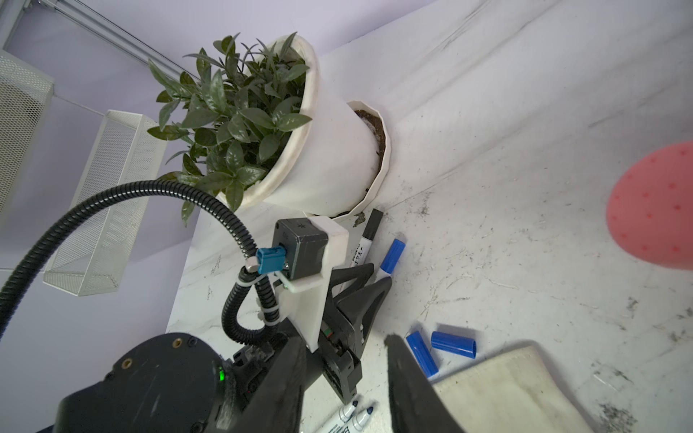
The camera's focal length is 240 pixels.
Prompt: What depth would a depth sensor at the camera report for the green light at pixel (221, 374) in mm?
Response: ~127 millimetres.

Prompt: Is the camera more than 260 millimetres away from the surface at (598, 251)? Yes or no?
Response: No.

Prompt: Which is closer: the blue connector at pixel (271, 259), the white bracket at pixel (326, 284)?
Response: The blue connector.

